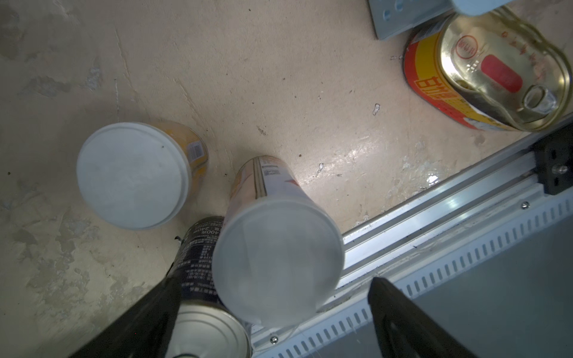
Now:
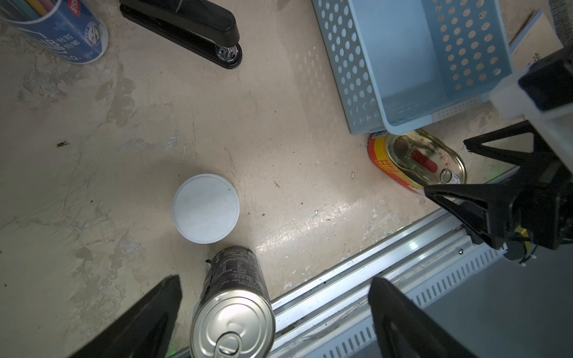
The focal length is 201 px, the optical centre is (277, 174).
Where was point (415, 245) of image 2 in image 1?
[459, 201]
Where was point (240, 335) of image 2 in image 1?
[200, 356]
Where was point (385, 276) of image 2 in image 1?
[411, 241]
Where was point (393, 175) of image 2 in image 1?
[441, 103]
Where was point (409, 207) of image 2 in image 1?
[458, 149]
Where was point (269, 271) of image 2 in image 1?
hidden
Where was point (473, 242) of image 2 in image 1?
[545, 191]
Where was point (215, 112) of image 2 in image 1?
[151, 19]
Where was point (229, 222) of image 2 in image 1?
[173, 197]
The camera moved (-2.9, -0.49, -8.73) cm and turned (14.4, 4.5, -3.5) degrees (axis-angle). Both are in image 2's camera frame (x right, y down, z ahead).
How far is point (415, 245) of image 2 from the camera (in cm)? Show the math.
Same point in image 1: (459, 201)
Lens distortion: small
Corrected for the turn = (459, 201) rotated by (-14.4, -4.5, 3.5) degrees = (440, 263)
Parallax in x = 440 - 415 = 25 px
Pixels from centre = 440 - 277 = 163 px
Depth = (focal length · move right - pixels from centre · move ahead) / parallax = (201 · (-2.9) - 163 · (-8.73)) / 25 = (-582.9 - (-1422.99)) / 25 = 840.09 / 25 = 33.6 cm
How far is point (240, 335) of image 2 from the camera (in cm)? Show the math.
Same point in image 1: (200, 356)
Lens distortion: small, but non-square pixels can throw off triangulation
Depth ≈ 17.2 cm
